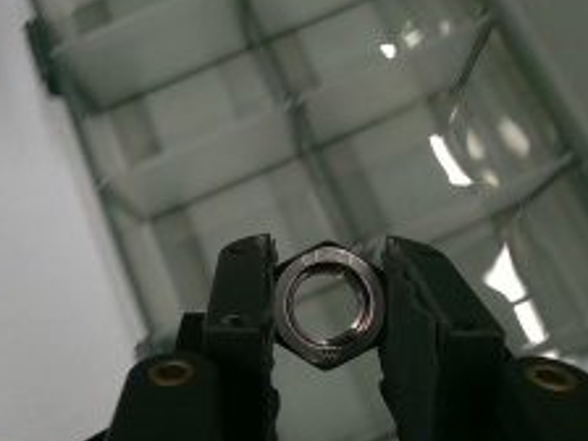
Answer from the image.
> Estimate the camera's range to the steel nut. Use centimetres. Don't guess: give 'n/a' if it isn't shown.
19.3 centimeters
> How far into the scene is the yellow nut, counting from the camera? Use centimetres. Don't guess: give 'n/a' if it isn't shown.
n/a
